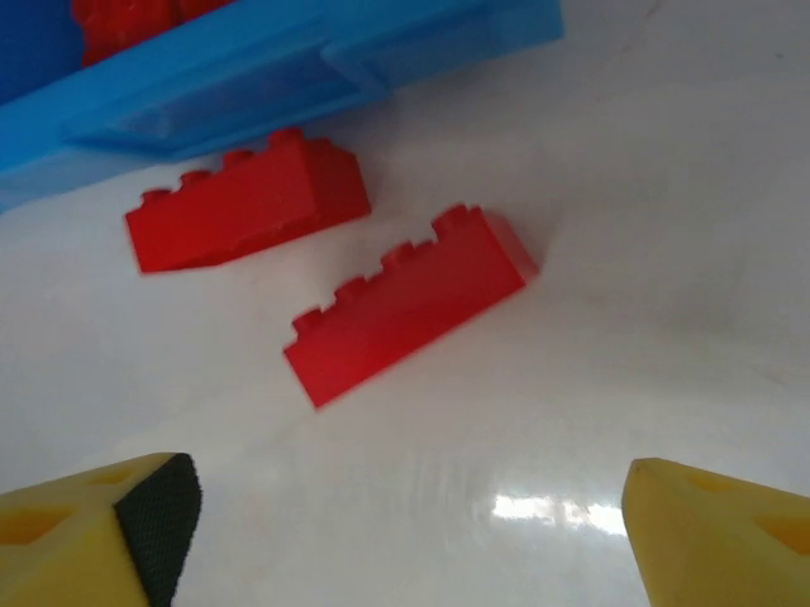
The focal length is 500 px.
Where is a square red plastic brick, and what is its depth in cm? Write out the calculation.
Position in the image: (432, 287)
Edge pixels: (382, 262), (429, 341)
Apparent span = √((429 - 382)² + (341 - 262)²) = 92 px
Actual span ≈ 2.2 cm
Distance = focal length × actual span / apparent span = 500 × 2.2 / 92 = 12.0 cm
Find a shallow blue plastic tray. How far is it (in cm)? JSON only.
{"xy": [255, 68], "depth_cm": 9.6}
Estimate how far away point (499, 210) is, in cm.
13.7
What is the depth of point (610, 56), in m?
0.122
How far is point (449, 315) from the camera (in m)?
0.114
